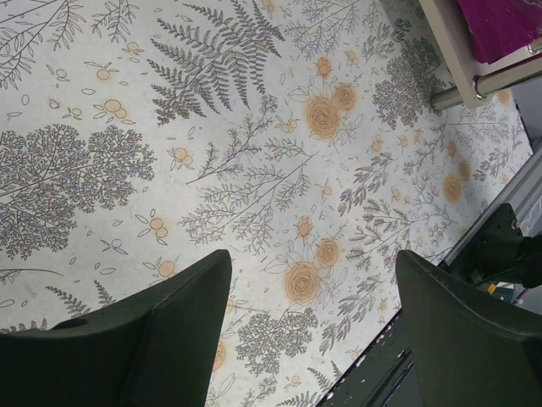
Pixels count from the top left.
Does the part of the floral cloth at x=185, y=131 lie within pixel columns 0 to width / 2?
Yes.
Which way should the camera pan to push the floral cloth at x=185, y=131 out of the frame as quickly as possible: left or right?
Right.
